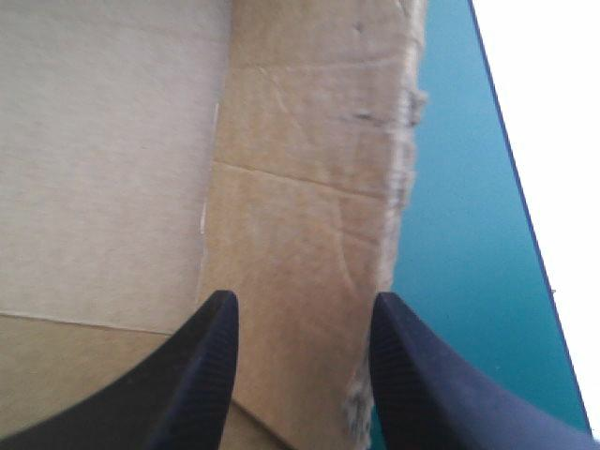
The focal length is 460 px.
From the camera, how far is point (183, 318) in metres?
0.230

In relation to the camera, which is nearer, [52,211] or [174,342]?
[174,342]

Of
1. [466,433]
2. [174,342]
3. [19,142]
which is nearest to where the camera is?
[466,433]

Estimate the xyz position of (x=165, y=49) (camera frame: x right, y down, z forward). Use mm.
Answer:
(-63, -72, 218)

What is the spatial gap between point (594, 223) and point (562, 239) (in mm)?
19

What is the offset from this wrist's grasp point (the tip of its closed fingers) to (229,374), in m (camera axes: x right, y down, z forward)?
(-0.018, 0.008, -0.012)

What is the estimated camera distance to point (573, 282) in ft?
0.808

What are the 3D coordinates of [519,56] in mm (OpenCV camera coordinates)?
(112, -75, 238)

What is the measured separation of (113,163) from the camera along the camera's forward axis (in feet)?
0.731

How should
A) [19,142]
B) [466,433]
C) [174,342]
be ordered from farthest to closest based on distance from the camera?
[19,142], [174,342], [466,433]

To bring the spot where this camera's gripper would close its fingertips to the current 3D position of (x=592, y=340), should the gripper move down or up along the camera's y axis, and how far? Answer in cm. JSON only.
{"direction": "down", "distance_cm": 4.1}

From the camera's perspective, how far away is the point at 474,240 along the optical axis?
242mm

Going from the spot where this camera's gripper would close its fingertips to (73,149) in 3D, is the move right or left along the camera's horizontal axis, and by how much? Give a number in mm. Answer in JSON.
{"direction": "left", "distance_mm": 108}

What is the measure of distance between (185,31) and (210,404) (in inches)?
6.98

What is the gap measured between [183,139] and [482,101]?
151mm

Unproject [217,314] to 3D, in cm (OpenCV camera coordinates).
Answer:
(-1.8, 2.4, 10.2)

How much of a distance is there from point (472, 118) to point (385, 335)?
0.168m

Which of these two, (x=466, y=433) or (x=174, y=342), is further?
(x=174, y=342)

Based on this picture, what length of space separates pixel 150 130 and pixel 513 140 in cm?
18.2

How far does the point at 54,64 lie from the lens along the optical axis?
8.55 inches

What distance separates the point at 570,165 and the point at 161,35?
21.4 centimetres

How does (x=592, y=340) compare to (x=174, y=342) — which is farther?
(x=592, y=340)

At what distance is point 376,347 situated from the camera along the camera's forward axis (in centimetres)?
11.2

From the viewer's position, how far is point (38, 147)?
0.725ft

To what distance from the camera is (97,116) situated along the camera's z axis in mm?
220

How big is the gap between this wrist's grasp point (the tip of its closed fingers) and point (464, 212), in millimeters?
148

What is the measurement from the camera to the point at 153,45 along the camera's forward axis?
0.218m
